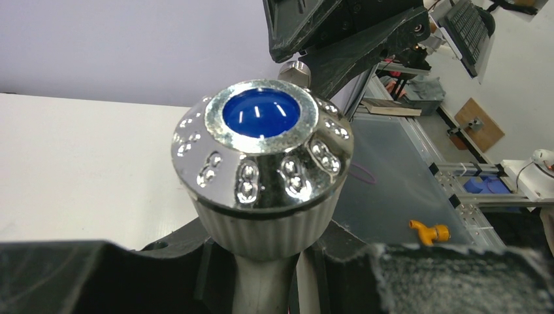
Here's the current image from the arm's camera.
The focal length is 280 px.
1. Estimate the camera's range to the small yellow tap at 428,229. Answer in a sentence.
The small yellow tap at 428,229 sits 26.5in from the camera.
2. Could you work out the distance between the spot at pixel 344,93 and the small yellow tap at 428,229? Answer in a sentence.
The real-world distance between the spot at pixel 344,93 and the small yellow tap at 428,229 is approximately 18.6in.
3. If I'm looking through this camera, how far away is the spot at pixel 189,267? Answer in a sentence.
In camera coordinates, the spot at pixel 189,267 has a depth of 2.1in.
4. Please report how much more distance separates the camera from the spot at pixel 438,82 than from the spot at pixel 344,93. Answer in a sentence.
The depth of the spot at pixel 438,82 exceeds that of the spot at pixel 344,93 by 72.7in.
5. Estimate the camera's range to the spot at pixel 519,101. Answer in a sentence.
The camera is separated from the spot at pixel 519,101 by 81.9in.
